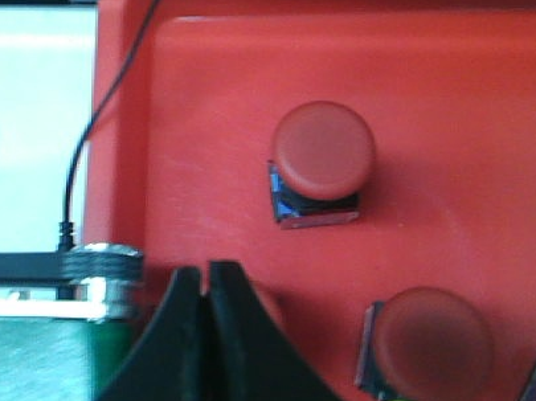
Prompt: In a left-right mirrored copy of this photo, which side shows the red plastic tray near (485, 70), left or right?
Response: left

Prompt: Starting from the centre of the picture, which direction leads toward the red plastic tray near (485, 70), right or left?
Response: right

